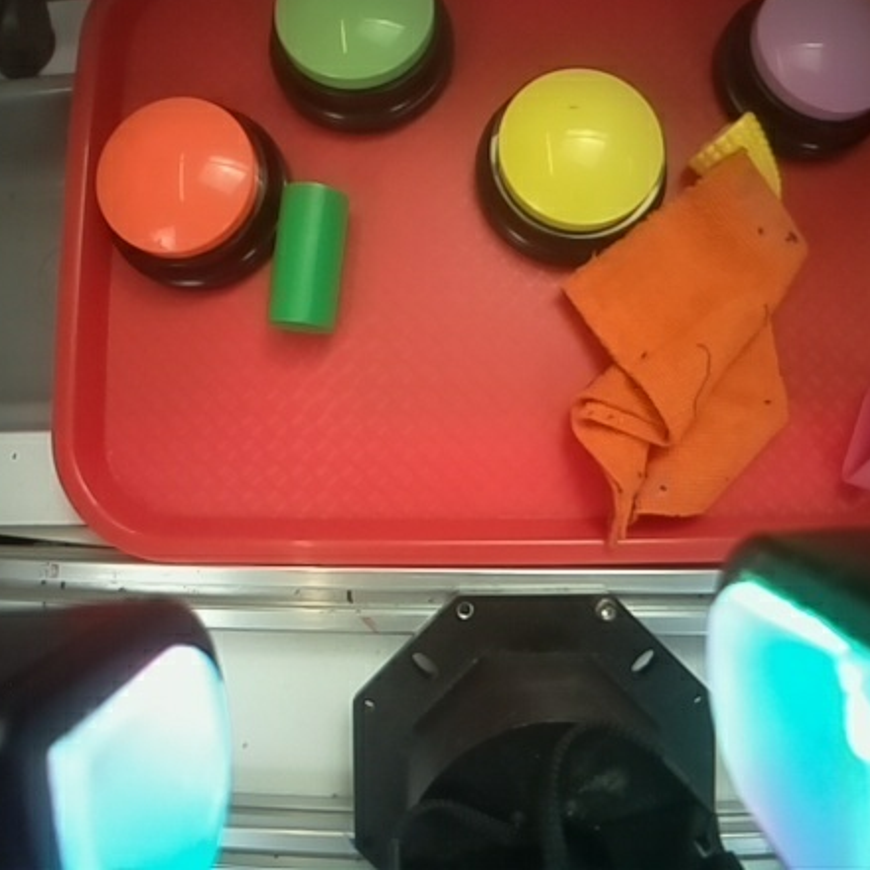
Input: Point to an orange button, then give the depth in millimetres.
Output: (x=180, y=180), 267 mm
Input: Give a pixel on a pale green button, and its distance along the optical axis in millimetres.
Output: (x=356, y=14), 275 mm
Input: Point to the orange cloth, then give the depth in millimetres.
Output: (x=693, y=348), 269 mm
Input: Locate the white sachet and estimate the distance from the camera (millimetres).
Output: I don't see a white sachet.
